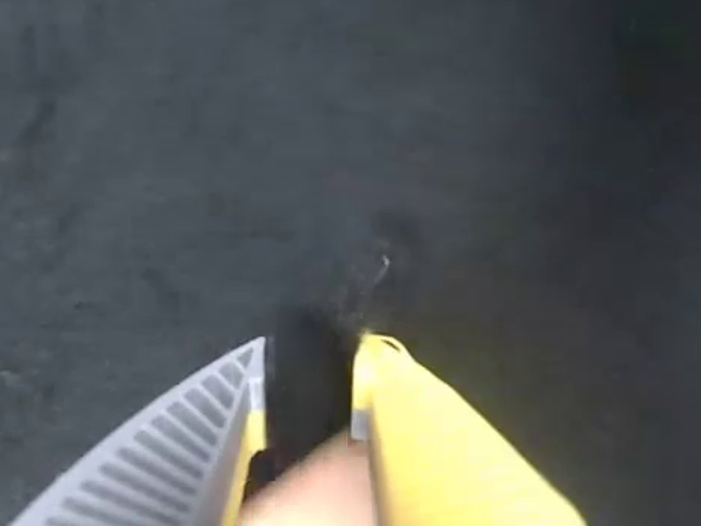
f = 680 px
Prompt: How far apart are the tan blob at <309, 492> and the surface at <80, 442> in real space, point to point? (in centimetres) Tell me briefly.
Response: My estimate is 4.4 centimeters.

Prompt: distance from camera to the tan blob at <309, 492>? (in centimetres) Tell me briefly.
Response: Roughly 12.9 centimeters from the viewpoint.

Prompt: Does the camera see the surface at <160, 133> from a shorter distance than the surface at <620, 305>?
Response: Yep.

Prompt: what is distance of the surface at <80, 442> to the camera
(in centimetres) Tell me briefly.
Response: Depth: 12.6 centimeters.

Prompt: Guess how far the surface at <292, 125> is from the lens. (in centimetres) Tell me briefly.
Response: Roughly 12.3 centimeters.

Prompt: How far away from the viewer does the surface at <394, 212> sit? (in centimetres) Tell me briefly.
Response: Estimated at 12.9 centimeters.

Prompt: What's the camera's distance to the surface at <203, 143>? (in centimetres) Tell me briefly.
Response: I'd estimate 12.0 centimeters.

